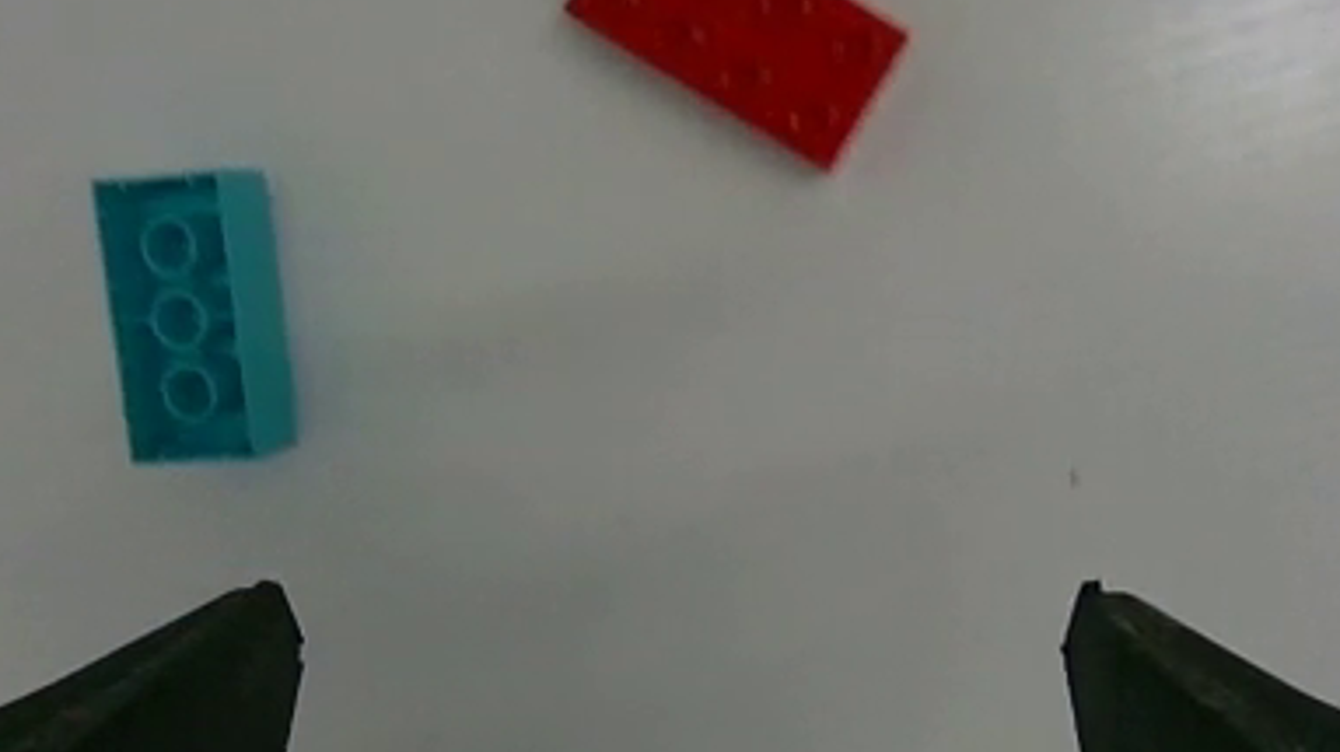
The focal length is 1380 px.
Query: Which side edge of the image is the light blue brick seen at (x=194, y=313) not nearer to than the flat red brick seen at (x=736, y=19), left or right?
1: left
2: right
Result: 2
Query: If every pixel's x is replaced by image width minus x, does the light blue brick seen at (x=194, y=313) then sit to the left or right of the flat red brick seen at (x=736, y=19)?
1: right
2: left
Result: 1
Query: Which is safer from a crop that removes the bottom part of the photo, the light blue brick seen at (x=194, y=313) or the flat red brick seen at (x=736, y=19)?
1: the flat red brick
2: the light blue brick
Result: 1
